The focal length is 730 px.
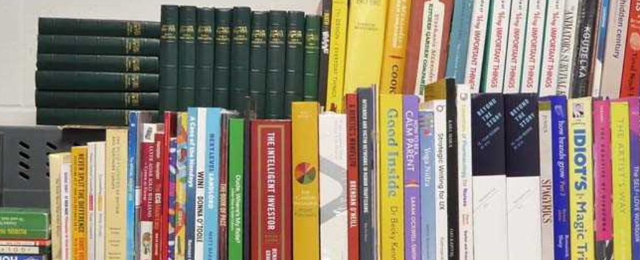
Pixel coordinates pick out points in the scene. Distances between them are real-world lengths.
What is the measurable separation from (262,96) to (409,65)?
211 mm

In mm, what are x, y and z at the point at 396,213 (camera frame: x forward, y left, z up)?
(861, -90, -99)

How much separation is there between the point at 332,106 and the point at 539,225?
32cm

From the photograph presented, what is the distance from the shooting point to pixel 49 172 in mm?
965

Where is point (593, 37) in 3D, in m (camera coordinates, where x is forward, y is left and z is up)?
(0.99, -0.37, 0.12)

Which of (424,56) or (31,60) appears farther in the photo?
(31,60)

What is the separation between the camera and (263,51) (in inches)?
40.6

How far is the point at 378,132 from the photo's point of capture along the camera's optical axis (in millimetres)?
861

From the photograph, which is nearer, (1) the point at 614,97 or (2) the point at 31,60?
(1) the point at 614,97

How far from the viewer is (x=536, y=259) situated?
0.87 m

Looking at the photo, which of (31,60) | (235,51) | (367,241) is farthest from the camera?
(31,60)

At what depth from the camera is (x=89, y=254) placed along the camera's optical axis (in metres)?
0.87

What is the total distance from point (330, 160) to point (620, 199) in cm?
35

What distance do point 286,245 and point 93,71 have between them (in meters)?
0.41

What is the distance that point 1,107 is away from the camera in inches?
48.8

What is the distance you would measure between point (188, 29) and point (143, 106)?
0.43 feet

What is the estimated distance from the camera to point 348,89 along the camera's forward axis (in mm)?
1013

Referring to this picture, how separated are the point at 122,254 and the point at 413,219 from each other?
35cm

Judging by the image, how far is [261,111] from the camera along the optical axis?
1.03 m

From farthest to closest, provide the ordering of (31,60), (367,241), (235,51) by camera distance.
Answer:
(31,60), (235,51), (367,241)

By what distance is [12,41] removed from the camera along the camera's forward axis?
124 cm

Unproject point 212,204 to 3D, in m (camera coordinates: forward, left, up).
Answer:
(0.86, 0.13, -0.09)
